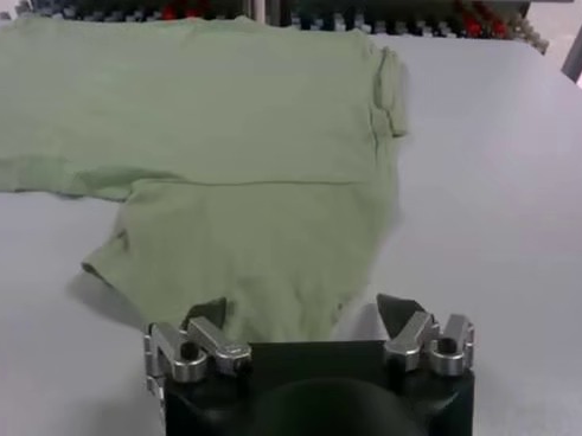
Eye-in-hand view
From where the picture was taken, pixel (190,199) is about 28.9 cm away.
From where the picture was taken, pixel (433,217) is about 29.2 cm away.
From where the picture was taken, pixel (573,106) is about 43.2 cm away.
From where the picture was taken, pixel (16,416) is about 18.5 cm away.
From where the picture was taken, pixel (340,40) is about 56.0 cm away.
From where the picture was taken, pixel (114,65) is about 48.5 cm away.
